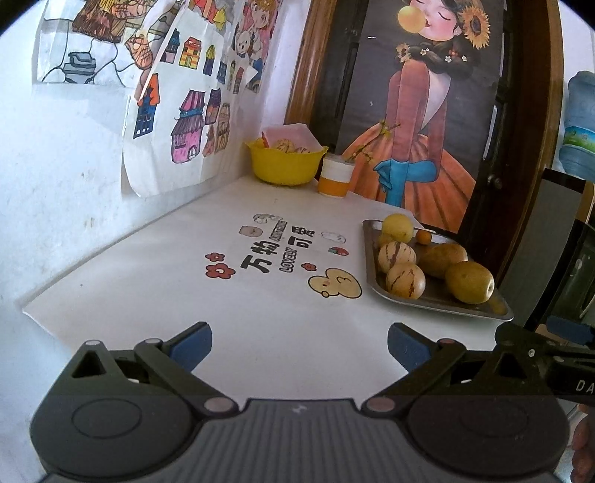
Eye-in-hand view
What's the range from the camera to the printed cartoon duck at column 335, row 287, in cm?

~29.4 centimetres

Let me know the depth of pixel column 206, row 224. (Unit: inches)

~14.7 inches

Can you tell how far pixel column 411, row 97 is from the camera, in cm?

~83.6 centimetres

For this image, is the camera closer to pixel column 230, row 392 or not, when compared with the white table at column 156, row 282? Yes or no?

Yes

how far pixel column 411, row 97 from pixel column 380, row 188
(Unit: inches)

~15.0 inches

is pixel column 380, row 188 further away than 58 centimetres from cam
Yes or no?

Yes

